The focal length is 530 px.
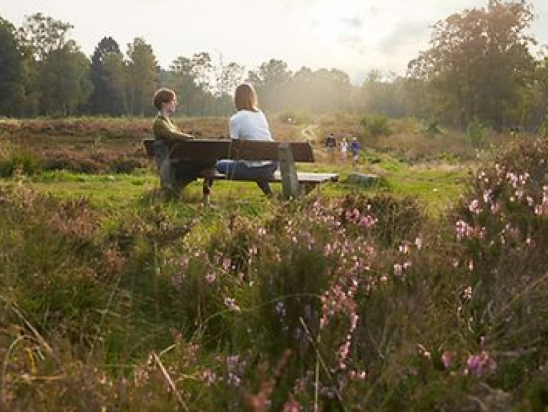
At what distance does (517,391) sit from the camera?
1962mm

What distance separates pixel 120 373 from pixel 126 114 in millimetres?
71146

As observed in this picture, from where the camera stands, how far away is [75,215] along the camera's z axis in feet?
15.7

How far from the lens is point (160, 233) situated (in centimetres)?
452

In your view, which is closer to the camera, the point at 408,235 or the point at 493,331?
the point at 493,331

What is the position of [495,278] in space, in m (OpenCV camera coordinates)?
(1.27, 0.42, 3.06)

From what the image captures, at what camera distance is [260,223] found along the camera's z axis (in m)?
4.50

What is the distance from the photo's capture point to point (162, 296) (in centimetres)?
348

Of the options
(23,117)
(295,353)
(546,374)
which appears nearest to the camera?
(546,374)

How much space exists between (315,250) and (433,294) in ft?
2.33

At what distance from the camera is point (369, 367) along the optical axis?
94.2 inches

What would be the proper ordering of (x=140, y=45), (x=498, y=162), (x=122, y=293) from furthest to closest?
(x=140, y=45)
(x=498, y=162)
(x=122, y=293)

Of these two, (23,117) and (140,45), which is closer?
(23,117)

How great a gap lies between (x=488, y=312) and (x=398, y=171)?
13.2 metres

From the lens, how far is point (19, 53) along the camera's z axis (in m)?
57.0

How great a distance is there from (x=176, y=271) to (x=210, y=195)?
4339mm

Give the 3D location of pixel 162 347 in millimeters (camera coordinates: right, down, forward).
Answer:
(-625, 794, 2878)

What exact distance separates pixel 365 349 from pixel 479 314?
857 millimetres

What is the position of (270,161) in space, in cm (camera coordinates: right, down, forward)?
(-6, -57, 693)

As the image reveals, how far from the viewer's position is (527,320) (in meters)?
2.59

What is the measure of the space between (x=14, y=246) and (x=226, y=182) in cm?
794

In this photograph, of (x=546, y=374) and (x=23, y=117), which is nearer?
(x=546, y=374)

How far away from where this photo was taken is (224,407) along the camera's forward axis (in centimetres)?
212
